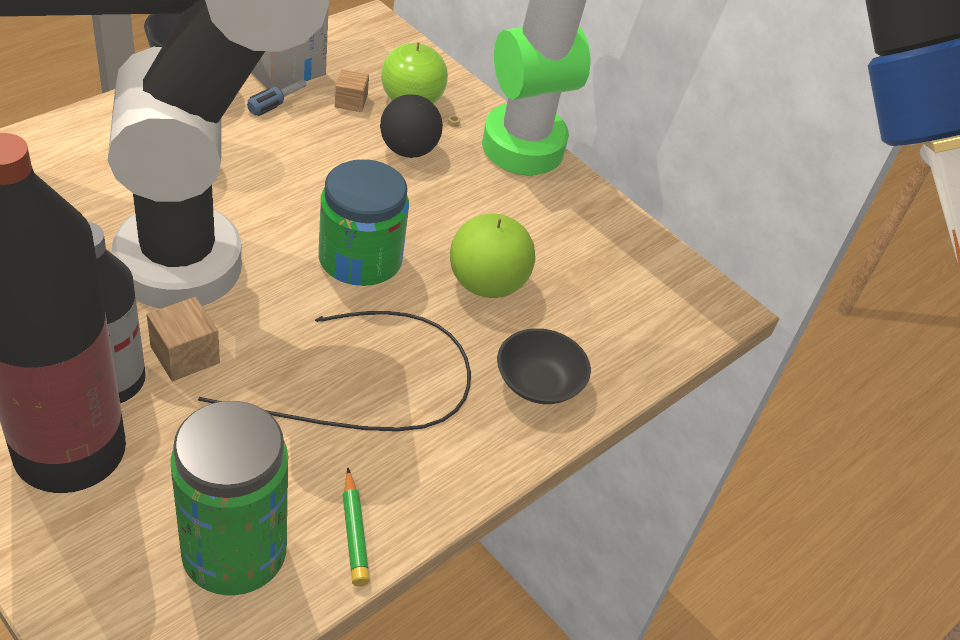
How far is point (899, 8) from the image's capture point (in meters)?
0.647

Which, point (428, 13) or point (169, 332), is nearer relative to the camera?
point (169, 332)

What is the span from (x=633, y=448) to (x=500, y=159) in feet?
1.538

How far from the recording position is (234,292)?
1.046m

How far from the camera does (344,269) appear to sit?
1053 mm

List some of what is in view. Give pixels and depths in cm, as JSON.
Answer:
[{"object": "marker", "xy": [355, 533], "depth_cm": 87.6}, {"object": "ball", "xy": [411, 126], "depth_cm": 116.2}]

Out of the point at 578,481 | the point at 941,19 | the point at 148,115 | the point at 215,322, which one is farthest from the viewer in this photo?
the point at 578,481

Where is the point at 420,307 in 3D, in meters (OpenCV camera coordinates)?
(-0.057, -0.012, 1.066)

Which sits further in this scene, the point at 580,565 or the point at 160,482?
the point at 580,565

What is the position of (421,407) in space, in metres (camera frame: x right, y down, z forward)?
(-0.052, 0.077, 0.986)

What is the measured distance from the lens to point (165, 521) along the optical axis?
0.876 meters

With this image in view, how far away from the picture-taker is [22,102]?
2.543 m

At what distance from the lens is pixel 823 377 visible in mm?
2308

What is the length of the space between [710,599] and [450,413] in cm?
110.4

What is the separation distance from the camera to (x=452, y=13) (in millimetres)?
1371

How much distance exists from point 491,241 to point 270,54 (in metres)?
0.369

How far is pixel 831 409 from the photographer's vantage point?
2251mm

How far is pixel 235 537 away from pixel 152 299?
31.3 centimetres
